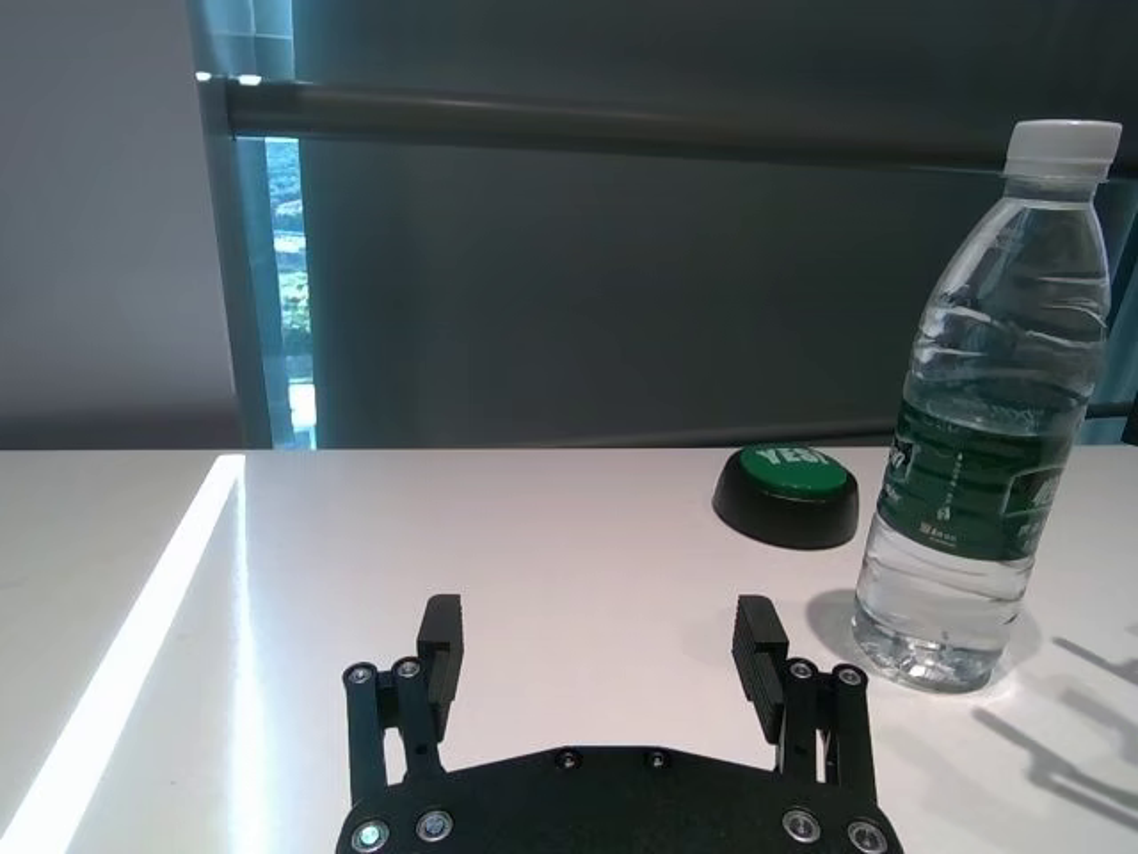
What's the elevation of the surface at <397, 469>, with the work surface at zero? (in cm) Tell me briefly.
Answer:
It's 0.0 cm up.
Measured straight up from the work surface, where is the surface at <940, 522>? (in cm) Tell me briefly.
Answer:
Its height is 8.0 cm.
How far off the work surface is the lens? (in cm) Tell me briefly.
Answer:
The camera is at 21.1 cm.
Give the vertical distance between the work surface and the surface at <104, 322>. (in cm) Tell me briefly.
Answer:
It's 8.0 cm up.
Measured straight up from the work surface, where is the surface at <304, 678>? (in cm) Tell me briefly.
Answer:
It's 0.0 cm up.
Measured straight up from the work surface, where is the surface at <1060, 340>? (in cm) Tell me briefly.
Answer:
It's 15.7 cm up.
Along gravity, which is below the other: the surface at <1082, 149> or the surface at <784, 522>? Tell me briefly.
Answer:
It's the surface at <784, 522>.
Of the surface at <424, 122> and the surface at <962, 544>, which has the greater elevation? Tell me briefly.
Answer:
It's the surface at <424, 122>.
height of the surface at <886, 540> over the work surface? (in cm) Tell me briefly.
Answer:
It's 6.3 cm up.
